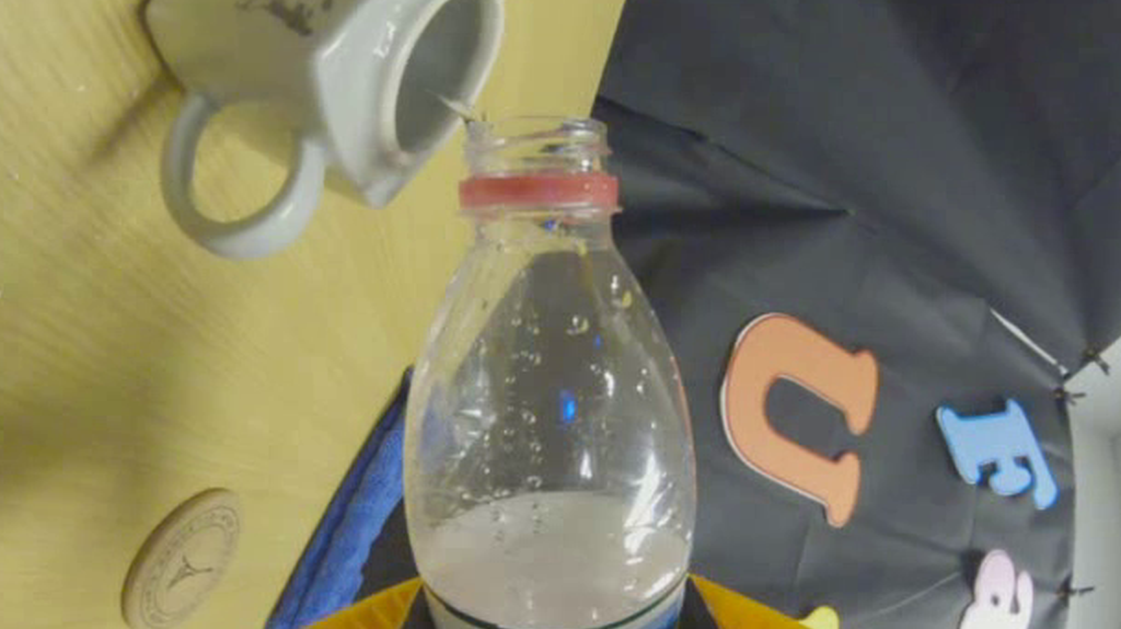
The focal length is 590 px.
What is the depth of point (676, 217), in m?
0.948
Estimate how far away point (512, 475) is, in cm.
9.5
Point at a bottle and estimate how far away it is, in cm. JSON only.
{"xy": [551, 438], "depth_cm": 9.6}
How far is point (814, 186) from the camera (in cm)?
103.3
